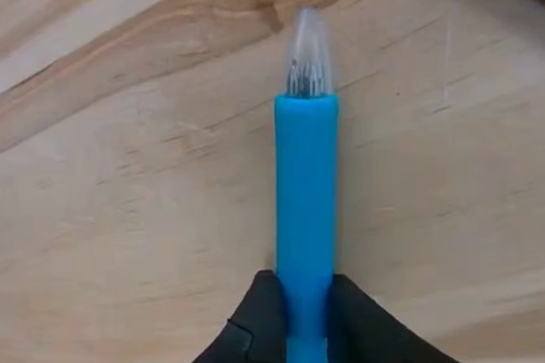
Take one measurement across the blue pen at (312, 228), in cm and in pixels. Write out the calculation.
True size: about 1.3 cm
Edge pixels: (276, 228), (334, 228)
Apparent size = 334 - 276 = 58 px
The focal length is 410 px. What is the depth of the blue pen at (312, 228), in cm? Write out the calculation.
Depth = focal length * true size / apparent size = 410 * 1.3 / 58 = 9.2 cm
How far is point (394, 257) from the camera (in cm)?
9.9
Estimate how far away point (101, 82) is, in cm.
9.1
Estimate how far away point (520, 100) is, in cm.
7.8
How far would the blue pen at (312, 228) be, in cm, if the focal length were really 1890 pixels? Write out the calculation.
Depth = focal length * true size / apparent size = 1890 * 1.3 / 58 = 42.4 cm
